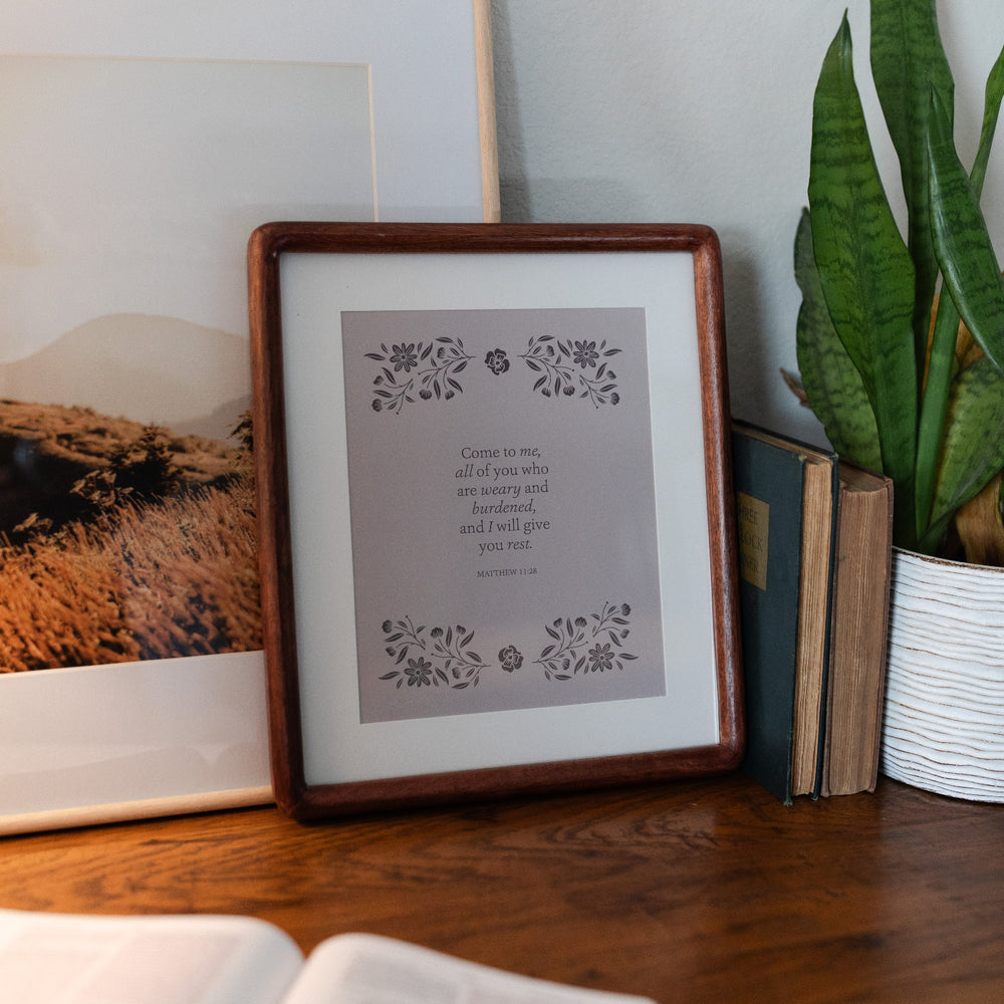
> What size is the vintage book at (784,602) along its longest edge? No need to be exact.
about 183mm
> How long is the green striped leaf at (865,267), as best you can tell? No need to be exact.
about 266mm
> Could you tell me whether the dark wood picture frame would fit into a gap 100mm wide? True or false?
false
